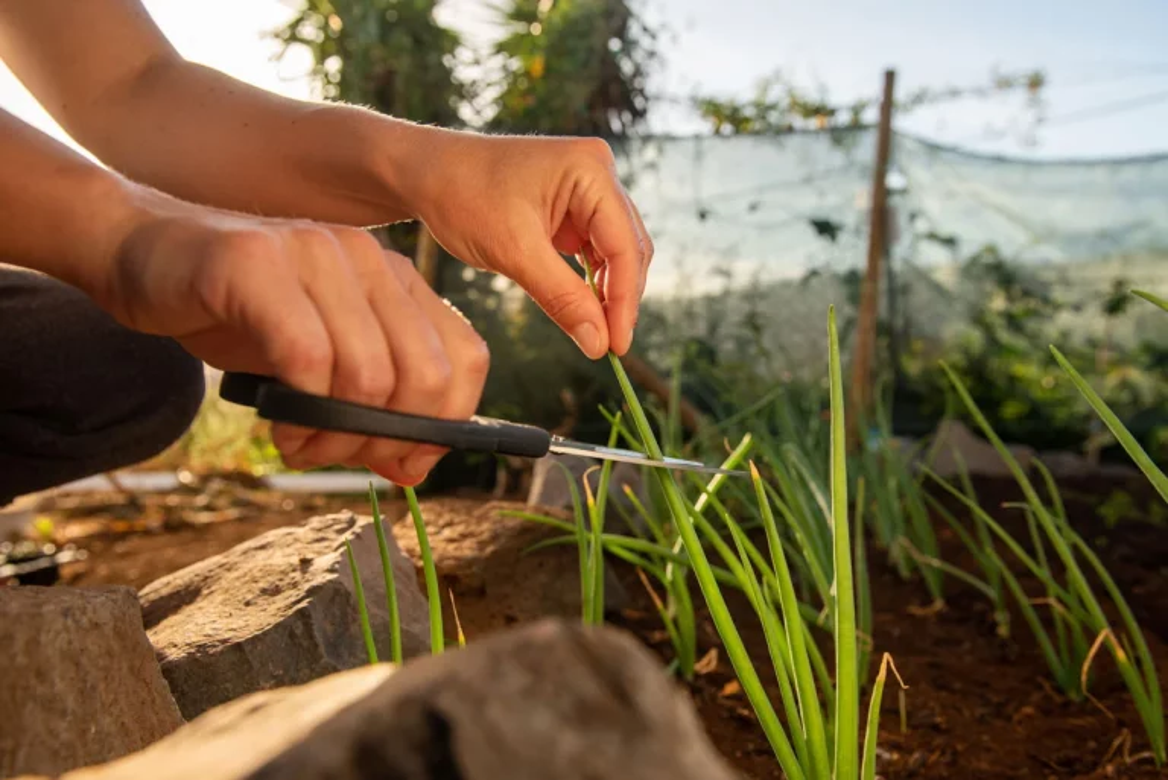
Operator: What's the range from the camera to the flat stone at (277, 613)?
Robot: 75.8 centimeters.
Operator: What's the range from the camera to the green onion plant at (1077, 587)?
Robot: 86.9 centimeters.
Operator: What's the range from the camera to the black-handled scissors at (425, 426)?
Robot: 55.0 centimeters.
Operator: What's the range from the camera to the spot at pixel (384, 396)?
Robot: 54.4 centimeters.
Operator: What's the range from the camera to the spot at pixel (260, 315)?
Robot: 52.7 centimeters.
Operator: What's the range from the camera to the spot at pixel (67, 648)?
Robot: 56.4 centimeters.
